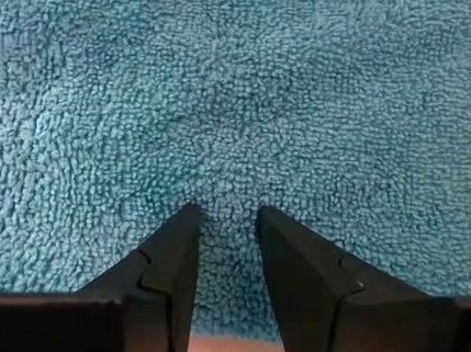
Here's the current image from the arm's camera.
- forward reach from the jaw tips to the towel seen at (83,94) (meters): 0.017
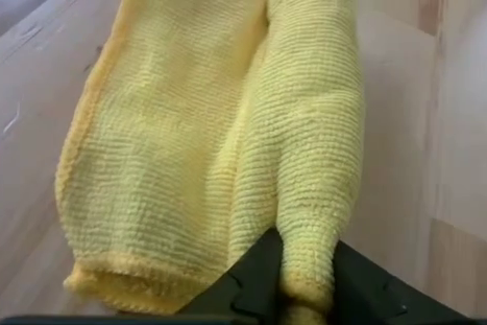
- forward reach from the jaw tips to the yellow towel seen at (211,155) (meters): 0.024
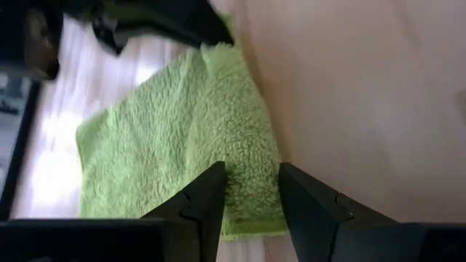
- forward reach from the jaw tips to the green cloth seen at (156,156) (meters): 0.057
